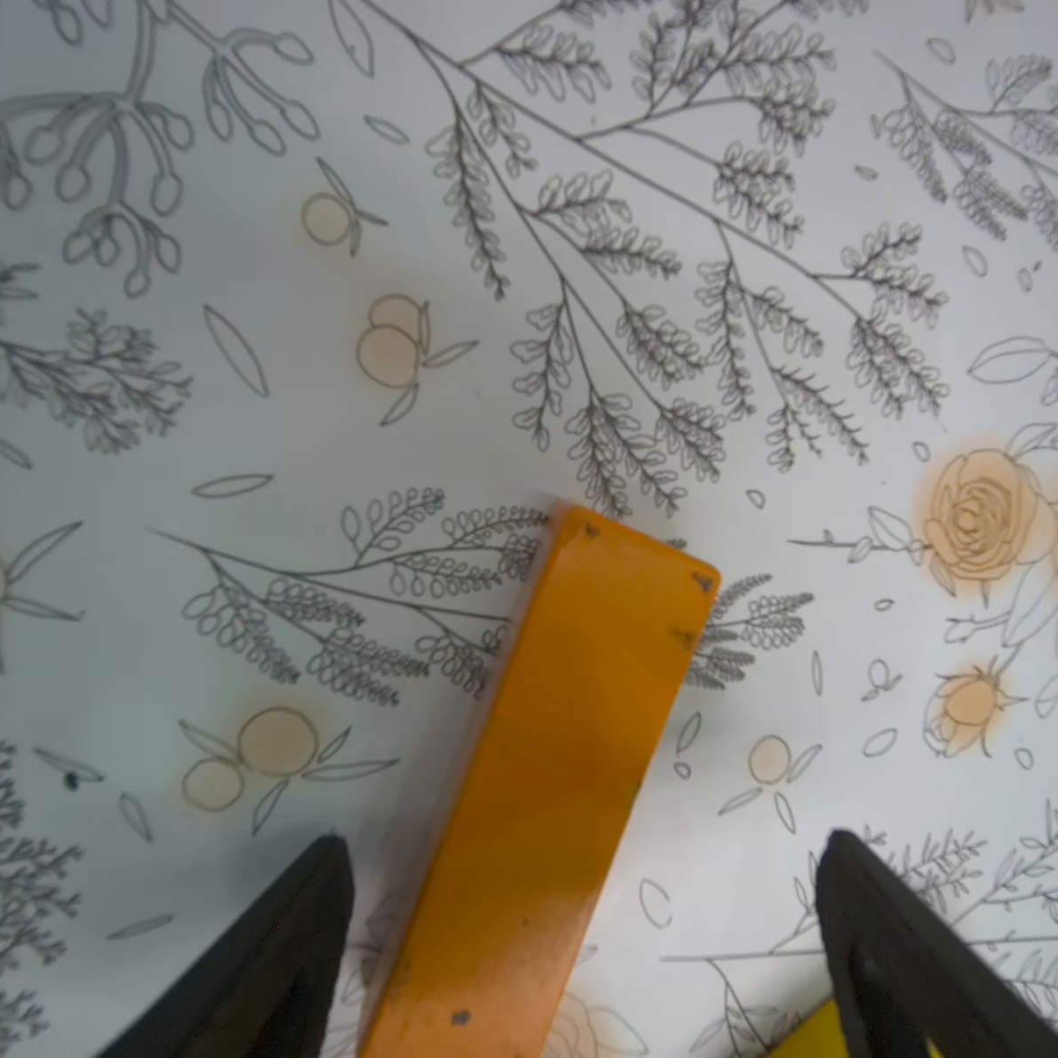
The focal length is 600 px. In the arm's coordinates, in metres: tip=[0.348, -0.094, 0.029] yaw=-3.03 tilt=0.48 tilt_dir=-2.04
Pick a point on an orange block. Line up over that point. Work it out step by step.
Orange block: pixel (574, 733)
Spot straight below the gripper: (575, 860)
Offset right in the image ≈ 0.000 m
Offset up in the image ≈ 0.020 m
Image right, in the arm's axes = (cos(yaw), sin(yaw)) = (cos(-3.03), sin(-3.03)) = (-0.994, -0.111)
Image up, in the arm's axes = (-sin(yaw), cos(yaw)) = (0.111, -0.994)
Move = offset right × image right + offset up × image up = 0.000 × (-0.994, -0.111) + 0.020 × (0.111, -0.994) = (0.002, -0.020) m
Goal = tip + move = (0.348, -0.094) + (0.002, -0.020) = (0.350, -0.114) m
Distance to move = √(0.002² + (-0.020)²) = 0.02010 m
Lined up before the move (within 0.02 m)? 0.02010 ≥ 0.02, so no
